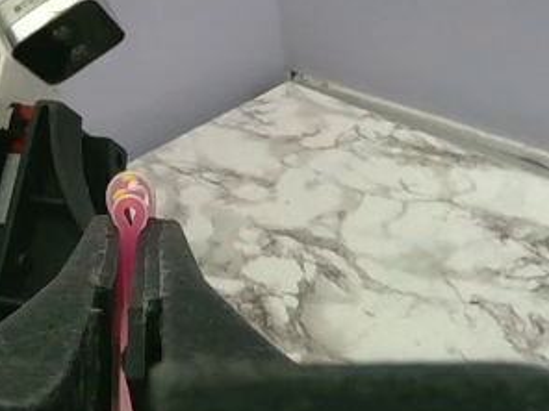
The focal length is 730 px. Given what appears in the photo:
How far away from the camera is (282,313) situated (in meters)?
0.592

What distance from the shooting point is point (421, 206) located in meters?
0.683

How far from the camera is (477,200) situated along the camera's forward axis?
2.228 ft

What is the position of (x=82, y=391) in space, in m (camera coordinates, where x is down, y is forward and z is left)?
(0.018, 0.069, 0.018)

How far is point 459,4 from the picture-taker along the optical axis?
72.4 cm

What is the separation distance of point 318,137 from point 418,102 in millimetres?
124

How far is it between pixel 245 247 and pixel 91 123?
26.7cm

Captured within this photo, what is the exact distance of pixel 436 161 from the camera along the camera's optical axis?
0.736 metres

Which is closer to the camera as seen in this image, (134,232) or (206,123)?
(134,232)

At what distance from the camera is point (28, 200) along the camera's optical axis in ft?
0.865

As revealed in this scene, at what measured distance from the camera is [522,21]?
68.2cm

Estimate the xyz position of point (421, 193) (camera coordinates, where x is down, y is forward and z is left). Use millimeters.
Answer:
(-12, 699, -133)

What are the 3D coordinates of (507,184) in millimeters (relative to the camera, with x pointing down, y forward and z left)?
(-21, 694, -207)

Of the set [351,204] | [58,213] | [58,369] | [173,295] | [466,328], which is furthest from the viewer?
[351,204]

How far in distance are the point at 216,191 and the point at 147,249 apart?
62.5 cm

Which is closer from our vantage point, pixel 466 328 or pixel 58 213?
pixel 58 213

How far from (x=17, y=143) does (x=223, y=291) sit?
14.26 inches

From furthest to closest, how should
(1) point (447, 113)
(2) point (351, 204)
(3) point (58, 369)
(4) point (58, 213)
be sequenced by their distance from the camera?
(1) point (447, 113), (2) point (351, 204), (4) point (58, 213), (3) point (58, 369)

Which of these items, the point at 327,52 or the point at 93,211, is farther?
the point at 327,52

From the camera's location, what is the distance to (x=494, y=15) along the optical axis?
27.63 inches

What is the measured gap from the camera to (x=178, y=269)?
11.2 cm

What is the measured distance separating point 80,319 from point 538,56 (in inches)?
26.39

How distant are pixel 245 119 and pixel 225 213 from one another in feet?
0.610
